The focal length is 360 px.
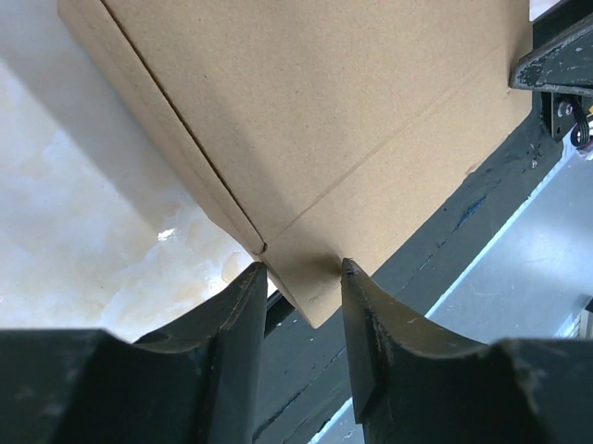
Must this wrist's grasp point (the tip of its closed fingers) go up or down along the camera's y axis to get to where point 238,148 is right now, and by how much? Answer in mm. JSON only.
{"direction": "up", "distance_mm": 42}

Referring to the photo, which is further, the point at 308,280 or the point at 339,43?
the point at 308,280

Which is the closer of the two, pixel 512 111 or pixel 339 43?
pixel 339 43

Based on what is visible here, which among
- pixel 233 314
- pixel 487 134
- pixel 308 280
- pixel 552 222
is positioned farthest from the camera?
pixel 552 222

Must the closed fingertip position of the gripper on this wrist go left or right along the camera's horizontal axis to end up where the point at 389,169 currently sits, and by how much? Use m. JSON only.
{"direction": "right", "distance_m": 0.035}

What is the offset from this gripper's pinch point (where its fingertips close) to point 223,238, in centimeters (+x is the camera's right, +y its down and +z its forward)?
(-4.0, -1.1, 3.3)

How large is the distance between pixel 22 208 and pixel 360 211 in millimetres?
126

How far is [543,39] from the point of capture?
18.6 cm

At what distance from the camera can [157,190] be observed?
0.155 m

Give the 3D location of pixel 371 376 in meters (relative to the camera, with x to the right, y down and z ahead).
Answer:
(0.014, 0.031, 0.073)

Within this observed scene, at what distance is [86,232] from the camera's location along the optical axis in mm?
145

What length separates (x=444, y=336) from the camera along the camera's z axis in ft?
0.241

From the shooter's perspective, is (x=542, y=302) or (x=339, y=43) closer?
(x=339, y=43)

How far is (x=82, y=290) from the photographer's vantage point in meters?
0.151

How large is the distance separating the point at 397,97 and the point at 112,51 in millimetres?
99

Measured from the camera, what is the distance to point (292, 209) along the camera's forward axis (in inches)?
5.02

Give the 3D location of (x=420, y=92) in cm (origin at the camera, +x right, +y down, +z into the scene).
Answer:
(4.8, -5.3, 14.7)

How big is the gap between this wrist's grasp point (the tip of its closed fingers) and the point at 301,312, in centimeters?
1.8

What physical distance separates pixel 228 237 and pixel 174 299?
40 mm

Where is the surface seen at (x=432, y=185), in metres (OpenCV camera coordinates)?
(0.061, -0.017, 0.168)

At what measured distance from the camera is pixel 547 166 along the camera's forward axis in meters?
0.351

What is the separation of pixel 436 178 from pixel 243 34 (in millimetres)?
110

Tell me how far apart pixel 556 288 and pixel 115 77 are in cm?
58.7

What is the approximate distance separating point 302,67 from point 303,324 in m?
0.167

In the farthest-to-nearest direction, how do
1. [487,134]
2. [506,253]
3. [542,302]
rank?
[542,302] > [506,253] > [487,134]

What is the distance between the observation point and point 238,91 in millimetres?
105

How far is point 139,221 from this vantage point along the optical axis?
0.510ft
